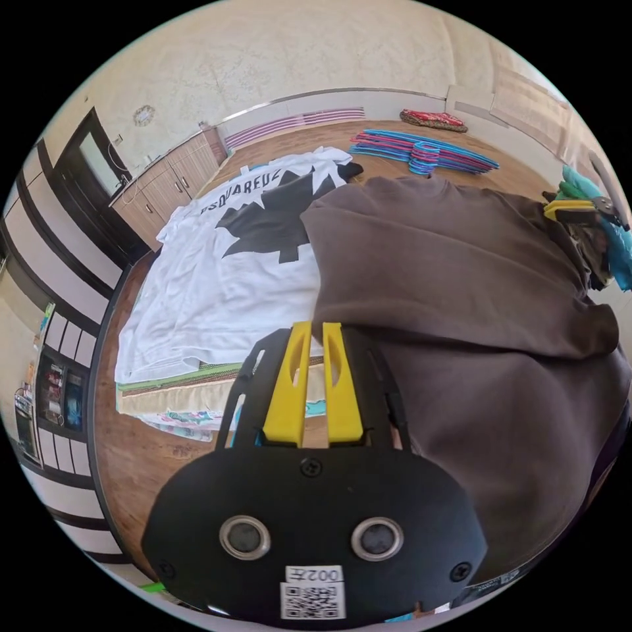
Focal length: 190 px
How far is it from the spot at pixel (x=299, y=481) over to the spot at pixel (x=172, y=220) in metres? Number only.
0.740
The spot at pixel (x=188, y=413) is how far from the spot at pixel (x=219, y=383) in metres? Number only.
0.078
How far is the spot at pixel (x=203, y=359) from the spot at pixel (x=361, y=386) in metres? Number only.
0.202
